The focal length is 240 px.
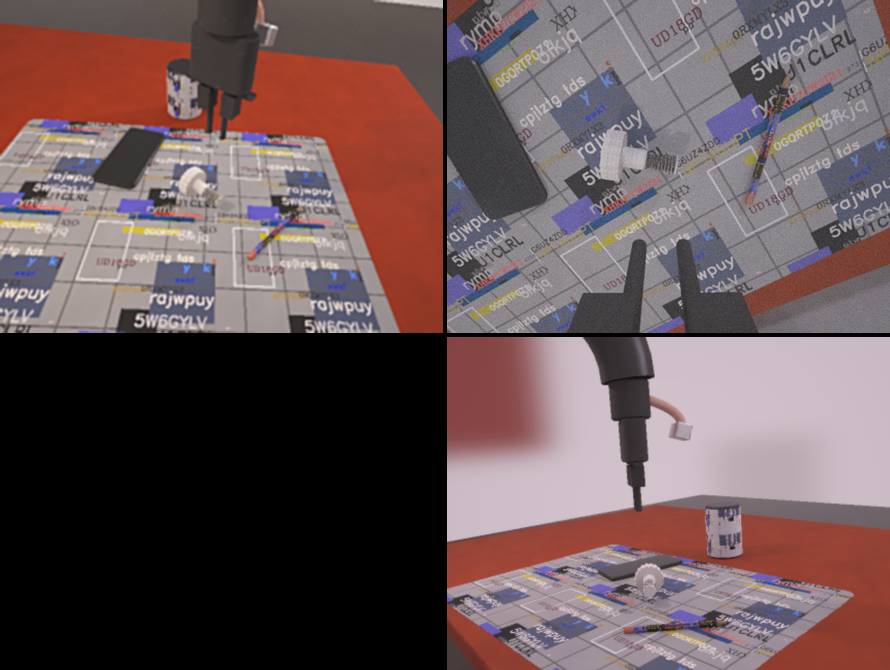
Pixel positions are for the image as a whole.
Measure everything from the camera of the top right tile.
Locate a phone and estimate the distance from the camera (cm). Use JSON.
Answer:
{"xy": [477, 137], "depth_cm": 23.4}

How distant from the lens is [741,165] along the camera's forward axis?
10.21 inches

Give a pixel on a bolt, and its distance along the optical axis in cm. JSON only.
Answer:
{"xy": [630, 157], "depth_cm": 21.9}

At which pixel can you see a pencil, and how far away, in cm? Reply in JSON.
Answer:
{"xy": [768, 139], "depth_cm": 24.3}

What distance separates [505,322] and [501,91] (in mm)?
301

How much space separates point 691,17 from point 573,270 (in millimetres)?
308

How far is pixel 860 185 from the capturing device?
0.270 m

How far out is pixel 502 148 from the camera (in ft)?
0.782

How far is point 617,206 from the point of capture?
0.269m

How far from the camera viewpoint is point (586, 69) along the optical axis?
22.7 cm

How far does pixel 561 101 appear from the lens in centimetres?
23.5

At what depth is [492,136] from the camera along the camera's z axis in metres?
0.235

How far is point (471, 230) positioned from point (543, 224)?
0.087m

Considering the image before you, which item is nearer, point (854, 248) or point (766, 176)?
point (766, 176)

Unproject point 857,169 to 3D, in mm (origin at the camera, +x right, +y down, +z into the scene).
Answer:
(202, 3, 265)

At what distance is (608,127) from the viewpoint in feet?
0.799

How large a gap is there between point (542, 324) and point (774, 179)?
0.352m

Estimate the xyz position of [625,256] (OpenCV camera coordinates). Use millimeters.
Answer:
(-53, 109, 288)
